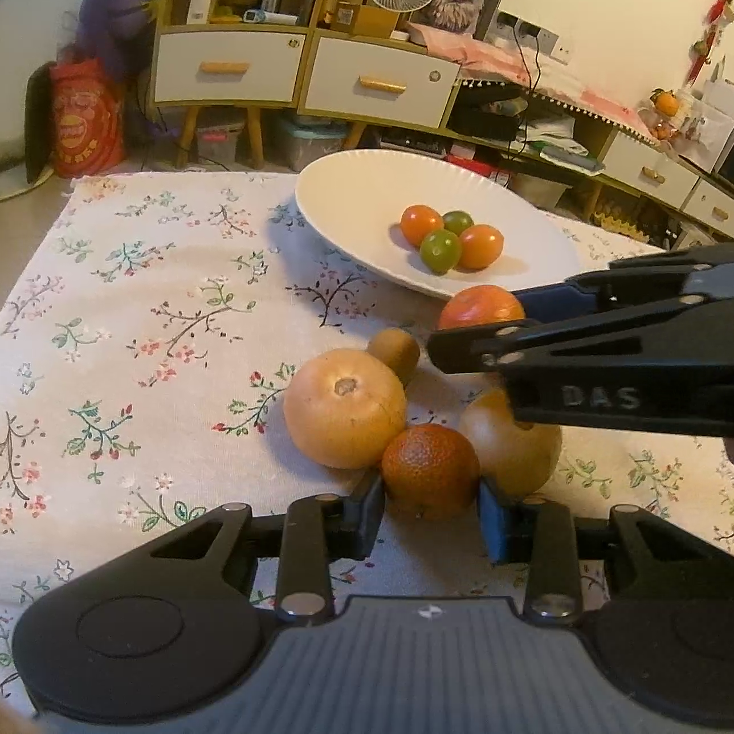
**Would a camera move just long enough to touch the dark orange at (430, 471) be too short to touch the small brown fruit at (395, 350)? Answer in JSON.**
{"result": "yes"}

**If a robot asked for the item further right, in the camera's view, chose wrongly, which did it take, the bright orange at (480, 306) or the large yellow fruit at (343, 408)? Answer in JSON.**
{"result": "the large yellow fruit"}

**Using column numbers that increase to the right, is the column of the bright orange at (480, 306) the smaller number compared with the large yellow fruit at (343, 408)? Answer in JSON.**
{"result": "no"}

